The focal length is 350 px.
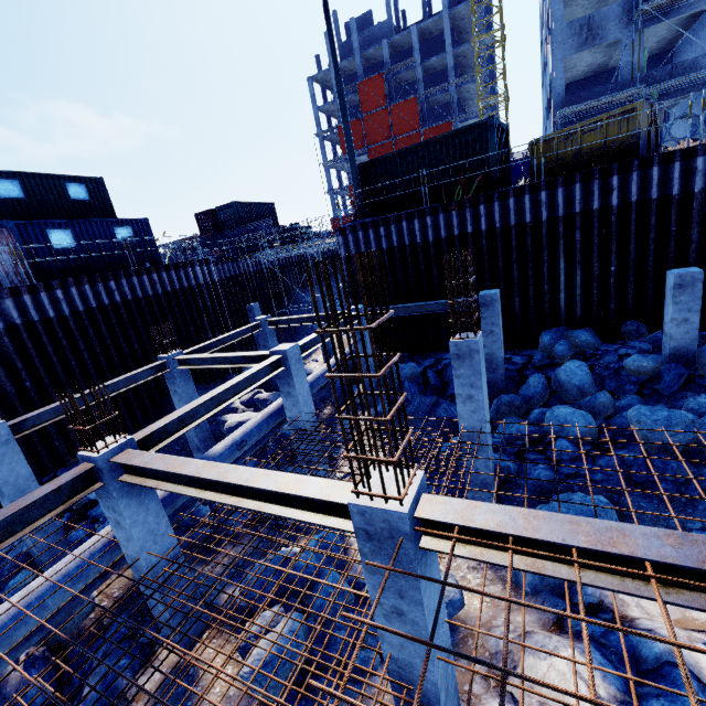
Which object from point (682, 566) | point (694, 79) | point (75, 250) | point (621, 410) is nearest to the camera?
point (682, 566)

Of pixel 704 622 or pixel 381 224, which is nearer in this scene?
pixel 704 622

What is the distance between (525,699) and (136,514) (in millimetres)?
6540

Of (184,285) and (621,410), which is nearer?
(621,410)

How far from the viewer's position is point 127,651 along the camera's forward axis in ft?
14.8

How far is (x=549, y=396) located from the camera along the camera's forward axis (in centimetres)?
1170

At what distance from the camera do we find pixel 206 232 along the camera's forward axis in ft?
118

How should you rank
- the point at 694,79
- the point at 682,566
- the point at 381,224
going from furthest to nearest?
1. the point at 694,79
2. the point at 381,224
3. the point at 682,566

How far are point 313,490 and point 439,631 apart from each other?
6.85 feet

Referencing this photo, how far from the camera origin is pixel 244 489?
4.53 meters

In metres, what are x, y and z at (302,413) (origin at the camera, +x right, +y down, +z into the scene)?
(-1.45, 1.74, 10.21)

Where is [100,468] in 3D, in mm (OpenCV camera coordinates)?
(-3927, 1796, 5500)

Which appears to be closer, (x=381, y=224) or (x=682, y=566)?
(x=682, y=566)

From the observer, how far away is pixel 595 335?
496 inches

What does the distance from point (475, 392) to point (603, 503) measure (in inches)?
131

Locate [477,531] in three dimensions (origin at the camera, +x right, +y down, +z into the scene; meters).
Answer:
(1.13, 1.62, 3.21)

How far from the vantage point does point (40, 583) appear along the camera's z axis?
6527 mm

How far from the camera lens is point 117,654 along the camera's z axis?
690cm

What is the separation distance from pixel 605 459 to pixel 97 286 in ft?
60.4

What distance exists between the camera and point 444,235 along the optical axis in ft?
45.7

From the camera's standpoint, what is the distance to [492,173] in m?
13.4

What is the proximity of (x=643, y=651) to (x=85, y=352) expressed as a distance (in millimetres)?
17592

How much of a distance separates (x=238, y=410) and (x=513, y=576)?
13.3 metres
